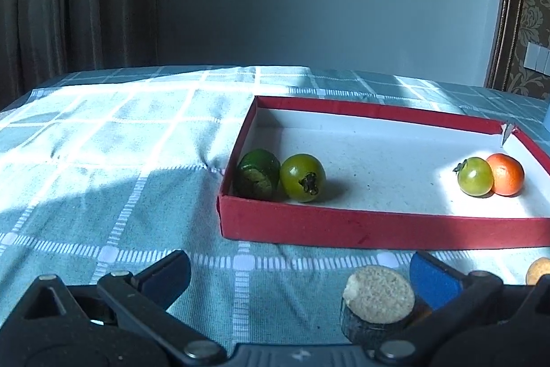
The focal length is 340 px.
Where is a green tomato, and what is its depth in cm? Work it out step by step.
Pixel: (301, 172)
Endpoints: (292, 155), (313, 199)
Apparent size = √((313 − 292)² + (199 − 155)²) = 49 px
Actual size ≈ 3.4 cm
Depth = focal length × actual size ÷ apparent size = 340 × 3.4 ÷ 49 = 23.6 cm
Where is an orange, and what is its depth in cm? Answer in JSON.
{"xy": [507, 170], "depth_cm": 26.8}
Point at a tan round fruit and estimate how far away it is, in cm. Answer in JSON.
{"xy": [542, 267], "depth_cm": 17.3}
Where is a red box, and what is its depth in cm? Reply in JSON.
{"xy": [400, 152], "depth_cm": 33.2}
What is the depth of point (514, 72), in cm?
90.6
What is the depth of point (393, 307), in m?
0.136
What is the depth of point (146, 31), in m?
1.091
